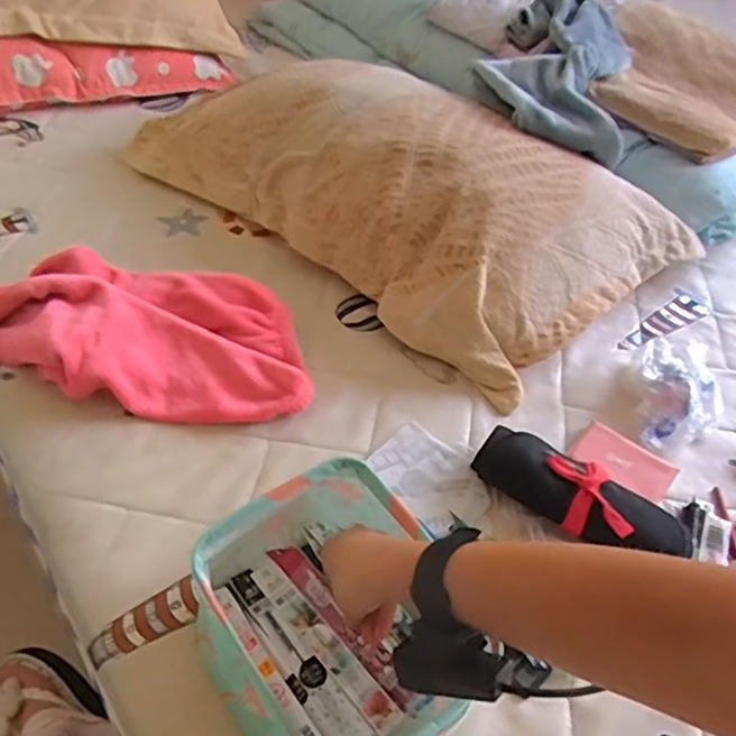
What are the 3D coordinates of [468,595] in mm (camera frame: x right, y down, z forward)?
(58, 130, 381)

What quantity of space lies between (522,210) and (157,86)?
71.2cm

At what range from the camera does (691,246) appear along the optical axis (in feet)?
2.977

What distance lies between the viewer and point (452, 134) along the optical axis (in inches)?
32.84

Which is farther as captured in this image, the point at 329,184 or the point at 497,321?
the point at 329,184

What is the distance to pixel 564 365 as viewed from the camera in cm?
81.1

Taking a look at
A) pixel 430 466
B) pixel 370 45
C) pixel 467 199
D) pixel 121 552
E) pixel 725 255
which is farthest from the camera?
pixel 370 45

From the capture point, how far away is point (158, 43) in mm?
1128

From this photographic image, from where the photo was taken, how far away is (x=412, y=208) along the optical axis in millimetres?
788

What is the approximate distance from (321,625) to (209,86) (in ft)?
3.182

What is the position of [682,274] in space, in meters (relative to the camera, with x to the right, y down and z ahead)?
(0.445, -0.133, 0.941)

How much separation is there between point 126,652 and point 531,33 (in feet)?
3.380

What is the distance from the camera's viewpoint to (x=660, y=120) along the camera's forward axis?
95.3cm

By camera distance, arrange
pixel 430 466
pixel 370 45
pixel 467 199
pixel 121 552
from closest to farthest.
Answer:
pixel 121 552 → pixel 430 466 → pixel 467 199 → pixel 370 45

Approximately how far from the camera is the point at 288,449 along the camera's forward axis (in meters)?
0.696

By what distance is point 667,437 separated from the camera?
72.8 cm

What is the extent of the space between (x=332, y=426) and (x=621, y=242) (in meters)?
0.435

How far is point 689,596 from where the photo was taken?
296 millimetres

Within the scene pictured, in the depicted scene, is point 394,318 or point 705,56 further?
point 705,56

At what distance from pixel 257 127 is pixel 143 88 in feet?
1.098

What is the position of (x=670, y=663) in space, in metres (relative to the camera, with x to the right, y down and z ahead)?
(0.134, 0.131, 0.295)

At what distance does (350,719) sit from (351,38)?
1.185 metres

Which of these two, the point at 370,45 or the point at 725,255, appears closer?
the point at 725,255
